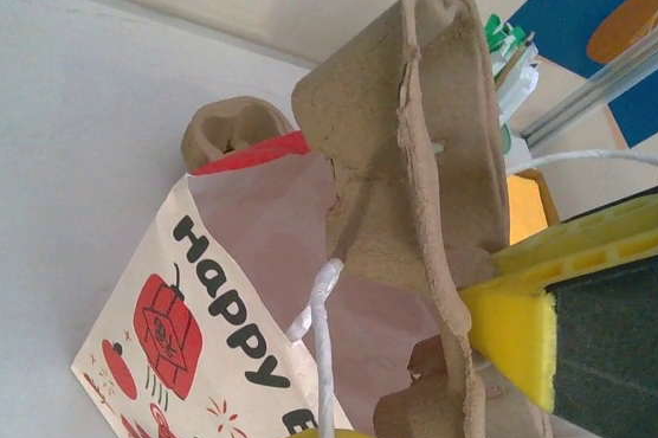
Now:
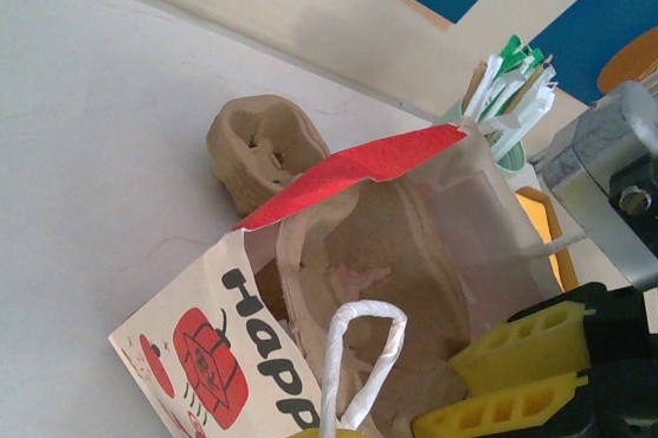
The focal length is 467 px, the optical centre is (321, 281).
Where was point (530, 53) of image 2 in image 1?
[511, 32]
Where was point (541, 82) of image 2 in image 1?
[524, 61]
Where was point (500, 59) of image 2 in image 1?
hidden
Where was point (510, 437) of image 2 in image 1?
moved
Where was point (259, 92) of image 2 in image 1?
[235, 90]
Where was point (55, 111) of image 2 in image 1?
[22, 130]
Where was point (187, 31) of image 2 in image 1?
[156, 31]
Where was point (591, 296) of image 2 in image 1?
moved
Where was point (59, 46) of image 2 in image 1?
[22, 60]
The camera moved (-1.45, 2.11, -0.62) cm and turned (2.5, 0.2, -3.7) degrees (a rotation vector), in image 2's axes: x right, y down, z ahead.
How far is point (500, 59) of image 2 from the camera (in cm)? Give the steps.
Same point in image 1: hidden, so can't triangulate
Estimated depth ≈ 46.5 cm
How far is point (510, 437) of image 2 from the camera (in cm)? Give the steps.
Same point in image 1: it moved, so can't triangulate
Estimated depth ≈ 13.0 cm
